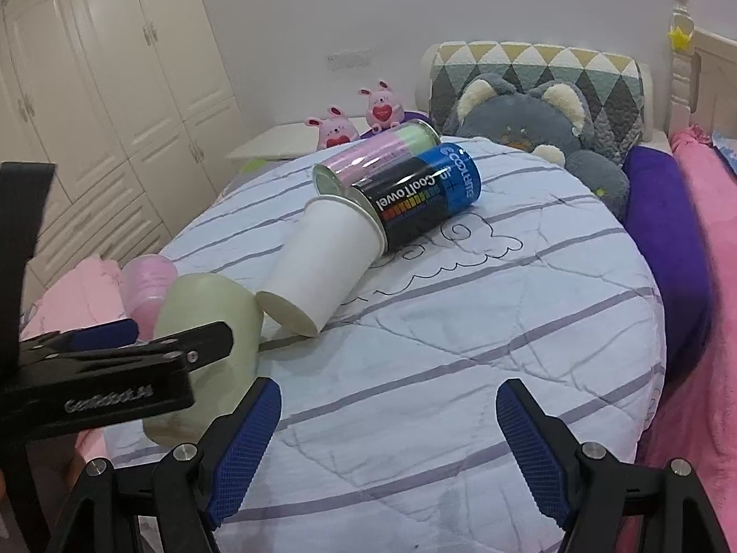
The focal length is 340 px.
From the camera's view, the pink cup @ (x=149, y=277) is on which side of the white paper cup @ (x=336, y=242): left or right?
left
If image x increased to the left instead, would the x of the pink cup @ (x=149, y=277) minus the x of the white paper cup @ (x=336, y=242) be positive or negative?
positive
